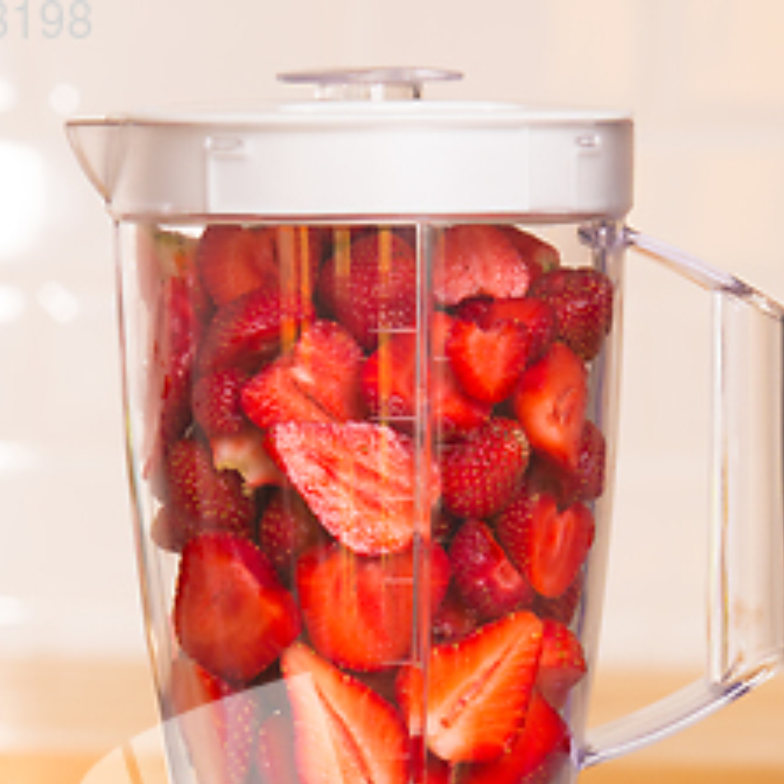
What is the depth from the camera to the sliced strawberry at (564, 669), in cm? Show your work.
Opposite edges: (567, 627), (555, 710)
True size parallel to the image plane: about 2.2 cm
Size in the image = sqrt((567 - 555)^2 + (710 - 627)^2) = 84 px
Focal length: about 4620 px
Distance = focal length * true size / size in the image = 4620 * 2.2 / 84 = 121.0 cm
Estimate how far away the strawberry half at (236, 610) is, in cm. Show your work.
Opposite edges: (233, 535), (233, 686)
True size parallel to the image plane: about 3.8 cm
Size in the image = 686 - 535 = 151 px
Distance = focal length * true size / size in the image = 4620 * 3.8 / 151 = 116.3 cm
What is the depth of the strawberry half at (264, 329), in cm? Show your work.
Opposite edges: (203, 365), (306, 297)
True size parallel to the image plane: about 3.0 cm
Size in the image = sqrt((306 - 203)^2 + (365 - 297)^2) = 123 px
Distance = focal length * true size / size in the image = 4620 * 3.0 / 123 = 112.7 cm
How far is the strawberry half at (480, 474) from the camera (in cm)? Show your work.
Opposite edges: (487, 420), (487, 518)
True size parallel to the image plane: about 2.5 cm
Size in the image = 518 - 420 = 98 px
Distance = focal length * true size / size in the image = 4620 * 2.5 / 98 = 117.9 cm
